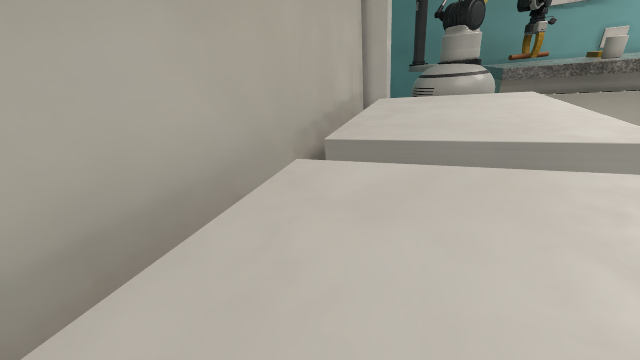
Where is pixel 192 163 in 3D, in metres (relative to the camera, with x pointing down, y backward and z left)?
(-0.021, -0.322, 0.160)

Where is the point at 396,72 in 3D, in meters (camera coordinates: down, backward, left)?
(-0.813, -1.937, -0.578)

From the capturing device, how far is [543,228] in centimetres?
19.5

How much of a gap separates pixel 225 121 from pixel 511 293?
36.4 cm

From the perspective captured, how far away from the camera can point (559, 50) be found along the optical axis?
5.111ft

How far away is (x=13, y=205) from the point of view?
18.4cm

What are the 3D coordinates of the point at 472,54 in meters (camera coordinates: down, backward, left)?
(-0.515, -1.052, -0.626)

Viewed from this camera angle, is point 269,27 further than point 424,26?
No

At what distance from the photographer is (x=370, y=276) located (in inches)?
6.56

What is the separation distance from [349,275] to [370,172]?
181 mm

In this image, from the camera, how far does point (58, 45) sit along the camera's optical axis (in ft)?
0.655

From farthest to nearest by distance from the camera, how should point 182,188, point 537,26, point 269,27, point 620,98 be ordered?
1. point 537,26
2. point 620,98
3. point 269,27
4. point 182,188

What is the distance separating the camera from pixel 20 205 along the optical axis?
0.187 meters

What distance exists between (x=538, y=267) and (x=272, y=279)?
17.0 cm

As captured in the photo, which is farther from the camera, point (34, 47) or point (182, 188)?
point (182, 188)

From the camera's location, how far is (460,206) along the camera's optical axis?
0.235 meters

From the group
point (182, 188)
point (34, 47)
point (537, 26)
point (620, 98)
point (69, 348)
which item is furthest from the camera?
point (537, 26)

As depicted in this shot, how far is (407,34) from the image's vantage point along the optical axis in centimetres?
181.5

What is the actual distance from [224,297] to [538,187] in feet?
0.982

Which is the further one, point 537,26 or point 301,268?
point 537,26

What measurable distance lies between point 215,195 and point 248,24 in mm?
270

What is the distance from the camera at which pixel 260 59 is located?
0.434 meters

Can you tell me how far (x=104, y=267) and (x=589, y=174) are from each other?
495 millimetres
